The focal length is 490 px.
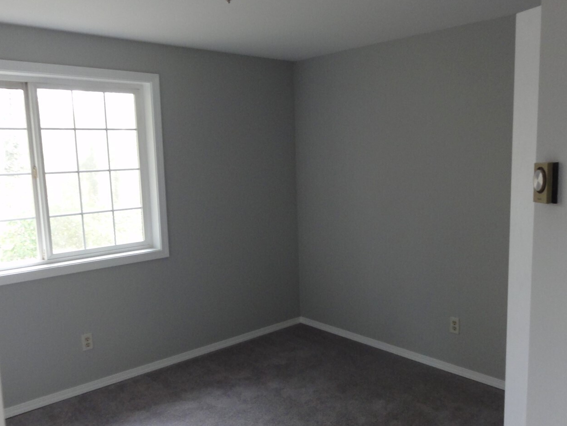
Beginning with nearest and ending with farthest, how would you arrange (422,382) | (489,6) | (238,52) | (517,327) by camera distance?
(517,327) < (489,6) < (422,382) < (238,52)

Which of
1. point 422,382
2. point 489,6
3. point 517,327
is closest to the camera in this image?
point 517,327

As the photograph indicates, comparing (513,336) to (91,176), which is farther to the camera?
(91,176)

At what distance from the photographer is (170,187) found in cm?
363

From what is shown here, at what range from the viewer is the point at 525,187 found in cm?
159

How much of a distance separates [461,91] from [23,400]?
3.41 m

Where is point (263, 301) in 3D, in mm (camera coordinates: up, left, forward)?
(-778, 175, 4249)

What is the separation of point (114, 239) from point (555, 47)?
304 centimetres

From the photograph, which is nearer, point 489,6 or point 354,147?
point 489,6

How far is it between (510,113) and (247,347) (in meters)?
2.62

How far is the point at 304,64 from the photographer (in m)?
4.19

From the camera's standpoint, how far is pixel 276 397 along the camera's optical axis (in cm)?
311

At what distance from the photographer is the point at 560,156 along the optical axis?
1.22 metres

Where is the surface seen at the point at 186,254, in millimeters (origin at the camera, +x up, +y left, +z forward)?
(-321, 743, 3754)

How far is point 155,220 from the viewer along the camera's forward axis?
361 cm

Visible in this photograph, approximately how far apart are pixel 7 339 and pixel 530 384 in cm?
289

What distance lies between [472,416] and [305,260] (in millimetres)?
2021

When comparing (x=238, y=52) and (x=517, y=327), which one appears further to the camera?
(x=238, y=52)

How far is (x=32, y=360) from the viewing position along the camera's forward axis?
3062 mm

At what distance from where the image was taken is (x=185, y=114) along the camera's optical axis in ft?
12.0

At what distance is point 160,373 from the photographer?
353 cm

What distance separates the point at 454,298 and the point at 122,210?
2.44 meters

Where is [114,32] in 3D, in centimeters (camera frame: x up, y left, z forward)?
(114, 107, 314)
